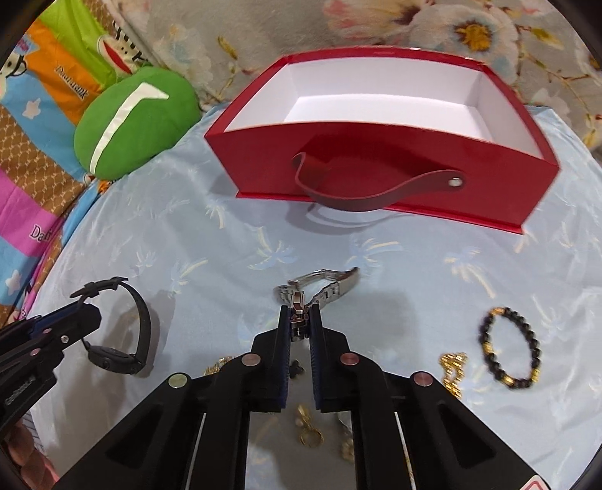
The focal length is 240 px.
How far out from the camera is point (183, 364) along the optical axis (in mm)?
157

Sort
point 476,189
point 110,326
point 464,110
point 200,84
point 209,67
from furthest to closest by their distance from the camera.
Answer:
point 200,84, point 209,67, point 464,110, point 110,326, point 476,189

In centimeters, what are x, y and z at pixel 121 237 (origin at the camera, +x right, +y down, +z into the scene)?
(-27.5, -1.4, 29.0)

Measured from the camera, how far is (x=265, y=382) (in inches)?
2.72

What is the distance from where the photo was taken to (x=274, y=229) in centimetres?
22.8

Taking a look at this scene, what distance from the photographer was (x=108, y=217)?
0.351 metres

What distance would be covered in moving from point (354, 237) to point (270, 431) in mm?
167

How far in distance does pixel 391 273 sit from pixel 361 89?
32.0cm

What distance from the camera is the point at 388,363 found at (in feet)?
0.438

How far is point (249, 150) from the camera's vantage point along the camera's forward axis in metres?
0.204

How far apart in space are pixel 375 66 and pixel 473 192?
0.861ft

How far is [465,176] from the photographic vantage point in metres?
0.149

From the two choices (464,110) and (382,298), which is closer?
(382,298)

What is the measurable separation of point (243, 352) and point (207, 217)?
0.547 ft

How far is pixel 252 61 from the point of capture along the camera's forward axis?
388 mm

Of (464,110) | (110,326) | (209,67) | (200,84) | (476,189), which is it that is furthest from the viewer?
(200,84)

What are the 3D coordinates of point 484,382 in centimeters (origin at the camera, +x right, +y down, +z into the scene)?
(12.5, 9.1, 10.4)

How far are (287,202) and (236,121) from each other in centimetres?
11.7

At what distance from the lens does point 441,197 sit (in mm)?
181

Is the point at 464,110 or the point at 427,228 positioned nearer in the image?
the point at 427,228

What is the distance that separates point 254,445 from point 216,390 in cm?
10.1

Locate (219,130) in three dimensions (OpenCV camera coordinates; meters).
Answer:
(-0.085, -0.120, 0.218)

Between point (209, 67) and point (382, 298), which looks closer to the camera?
point (382, 298)
